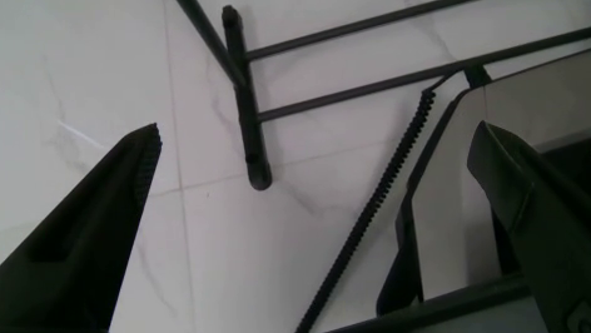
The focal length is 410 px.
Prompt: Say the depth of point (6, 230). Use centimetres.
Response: around 83.0 centimetres

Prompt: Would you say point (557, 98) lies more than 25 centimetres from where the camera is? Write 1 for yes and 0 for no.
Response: 1

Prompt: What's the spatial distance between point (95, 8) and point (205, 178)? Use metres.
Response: around 0.535 metres

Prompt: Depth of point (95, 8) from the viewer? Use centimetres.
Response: around 95.0 centimetres

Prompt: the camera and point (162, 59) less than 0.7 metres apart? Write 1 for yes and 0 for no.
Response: 0

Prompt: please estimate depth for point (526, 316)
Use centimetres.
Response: around 21.6 centimetres

